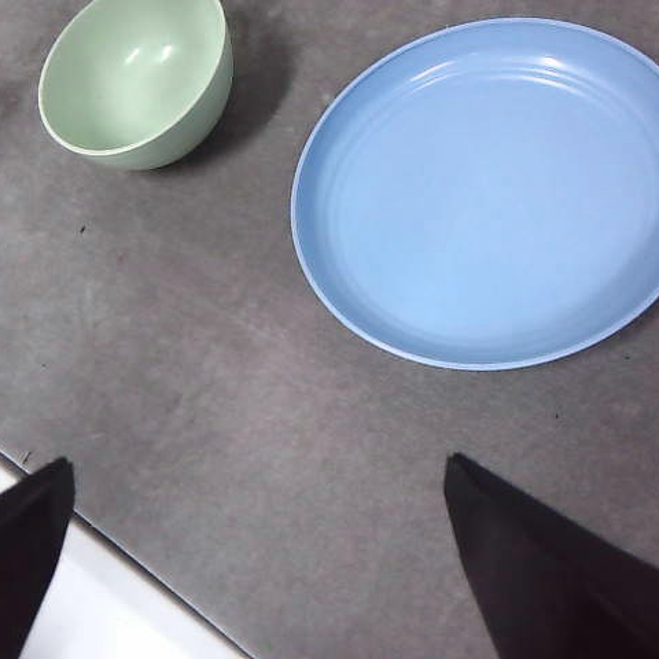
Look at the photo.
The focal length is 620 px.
Suppose the blue plate at pixel [490, 191] and a cup placed at the exact middle of the image trade positions. Which way does the cup travel, right or left? -> right
Measured horizontally, which side edge of the photo is a longer distance from the green bowl at pixel [136, 74]: right or left? -> right
Were the blue plate at pixel [490, 191] exchanged with an item placed at the very middle of the picture, in which direction, right or left, would the blue plate at pixel [490, 191] be carried? -> left
